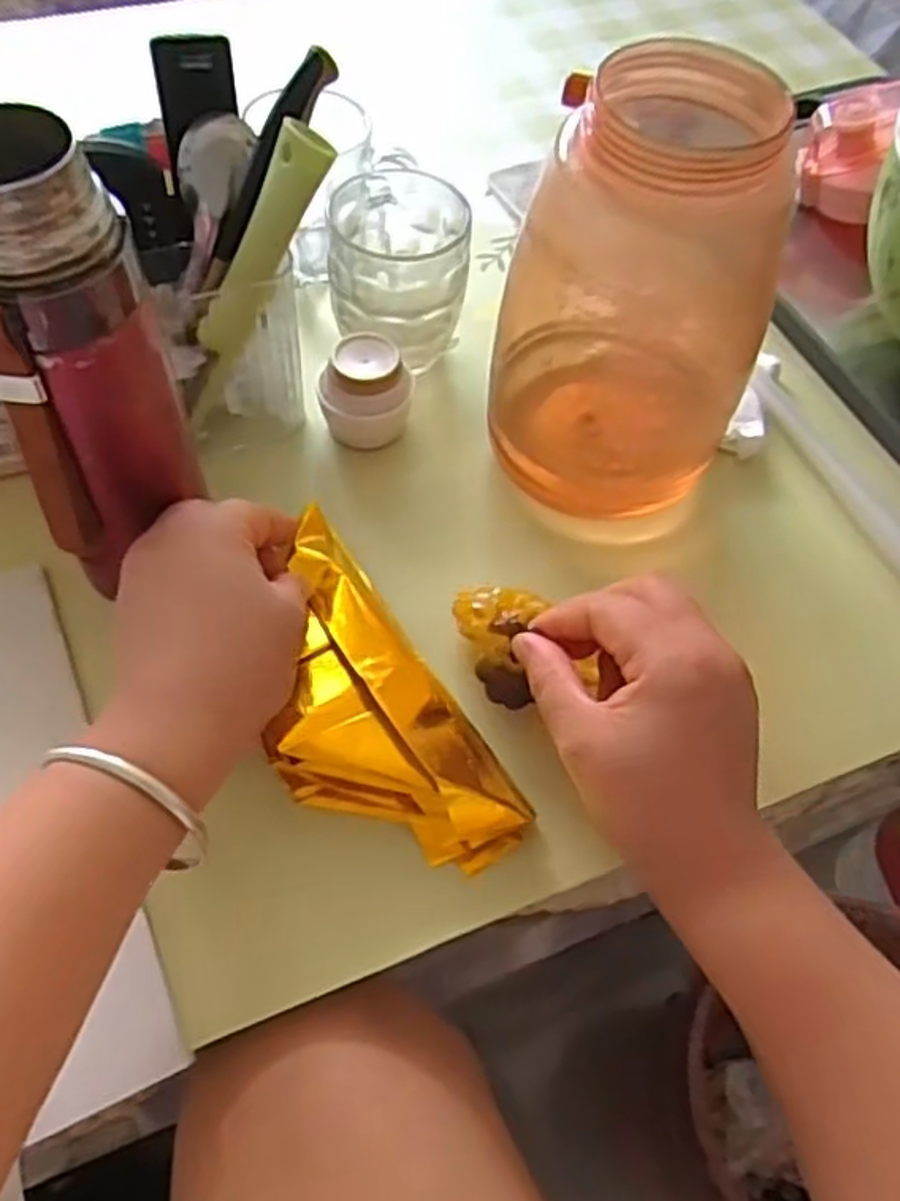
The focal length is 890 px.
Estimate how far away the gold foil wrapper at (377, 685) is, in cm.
40.0
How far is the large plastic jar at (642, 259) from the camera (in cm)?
41.1
